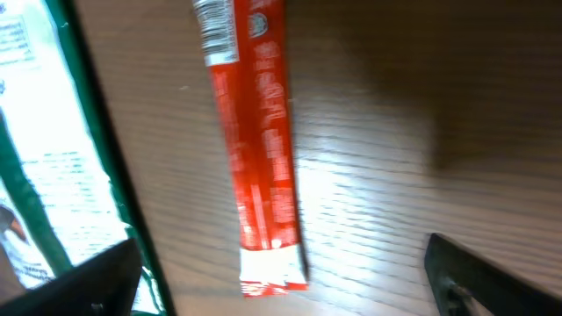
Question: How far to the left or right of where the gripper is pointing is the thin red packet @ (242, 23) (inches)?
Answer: Estimate: 0.6 in to the left.

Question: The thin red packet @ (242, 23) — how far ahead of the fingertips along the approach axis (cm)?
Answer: Close to 5.1 cm.

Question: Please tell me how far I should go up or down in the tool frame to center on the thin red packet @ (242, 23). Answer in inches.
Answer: It's 2.9 in up.

